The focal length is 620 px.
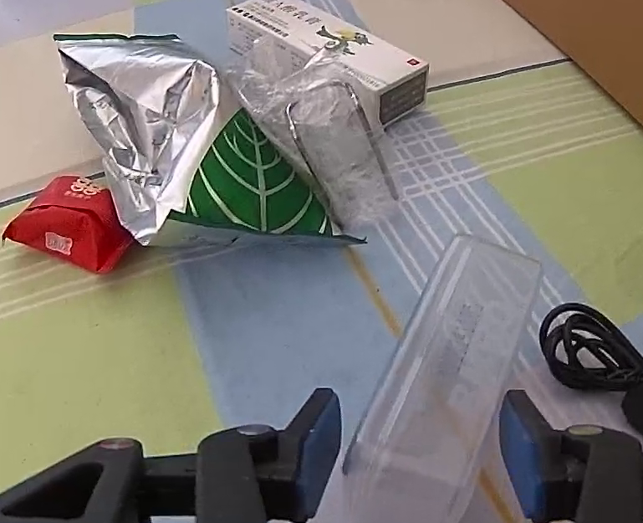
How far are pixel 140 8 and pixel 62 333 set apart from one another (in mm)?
273

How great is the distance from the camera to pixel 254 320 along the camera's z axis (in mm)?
233

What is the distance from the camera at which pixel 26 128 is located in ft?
1.055

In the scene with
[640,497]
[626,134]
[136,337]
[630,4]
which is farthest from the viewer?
[626,134]

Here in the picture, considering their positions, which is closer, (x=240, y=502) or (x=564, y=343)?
(x=240, y=502)

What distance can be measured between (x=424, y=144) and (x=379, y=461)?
19.4cm

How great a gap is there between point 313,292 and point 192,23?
23.9cm

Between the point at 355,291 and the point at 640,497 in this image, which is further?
the point at 355,291

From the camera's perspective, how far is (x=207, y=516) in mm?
77

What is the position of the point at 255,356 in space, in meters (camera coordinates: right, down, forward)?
(-0.024, 0.034, 0.222)

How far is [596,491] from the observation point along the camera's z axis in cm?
7.7

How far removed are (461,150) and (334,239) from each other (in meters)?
0.092

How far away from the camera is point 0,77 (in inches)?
14.18

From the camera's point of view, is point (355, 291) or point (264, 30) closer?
point (355, 291)

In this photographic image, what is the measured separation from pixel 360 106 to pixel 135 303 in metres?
0.116

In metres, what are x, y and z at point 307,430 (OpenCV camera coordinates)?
(-0.003, 0.032, 0.117)

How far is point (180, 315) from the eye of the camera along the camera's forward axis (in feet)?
0.773

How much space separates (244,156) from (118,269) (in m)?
0.072

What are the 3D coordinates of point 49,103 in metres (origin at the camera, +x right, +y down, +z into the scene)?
(-0.163, -0.091, 0.337)

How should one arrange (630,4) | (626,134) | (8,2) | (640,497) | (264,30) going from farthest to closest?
(8,2) > (264,30) > (626,134) > (630,4) > (640,497)

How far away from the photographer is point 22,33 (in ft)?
1.310

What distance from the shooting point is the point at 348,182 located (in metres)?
0.242

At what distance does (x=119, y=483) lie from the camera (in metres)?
0.087
